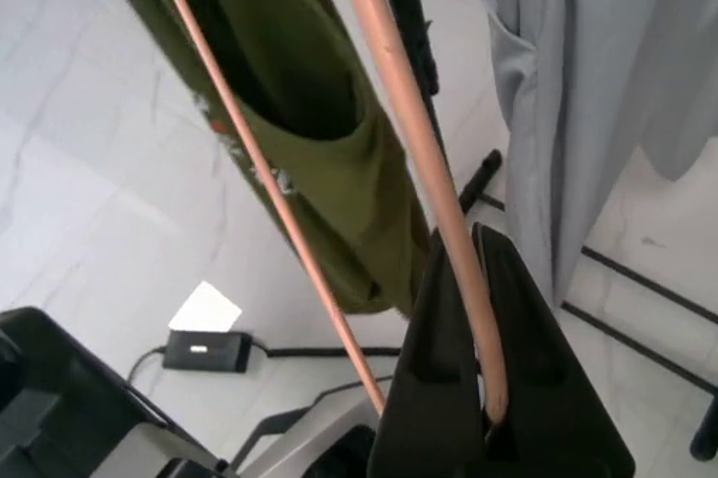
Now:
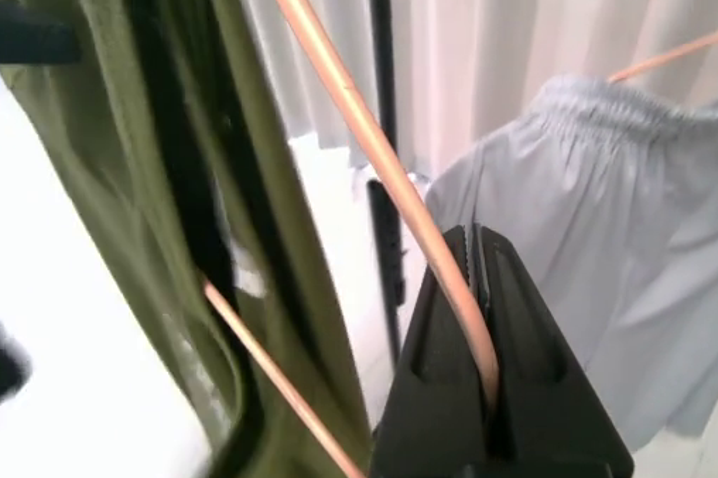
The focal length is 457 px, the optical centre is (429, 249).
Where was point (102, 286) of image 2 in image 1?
[150, 138]
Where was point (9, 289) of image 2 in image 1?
[71, 154]
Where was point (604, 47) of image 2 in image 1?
out of view
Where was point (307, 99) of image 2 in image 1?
out of view
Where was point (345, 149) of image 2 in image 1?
out of view
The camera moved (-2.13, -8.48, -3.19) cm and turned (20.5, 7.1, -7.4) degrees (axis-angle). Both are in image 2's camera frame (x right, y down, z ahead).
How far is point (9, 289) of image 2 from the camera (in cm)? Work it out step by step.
Same point in image 1: (71, 154)
Lens distortion: too large to triangulate
Depth by eye ≈ 138.6 cm
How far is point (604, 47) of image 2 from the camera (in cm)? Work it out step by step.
Same point in image 1: out of view, so can't triangulate
Depth by eye ≈ 106.3 cm
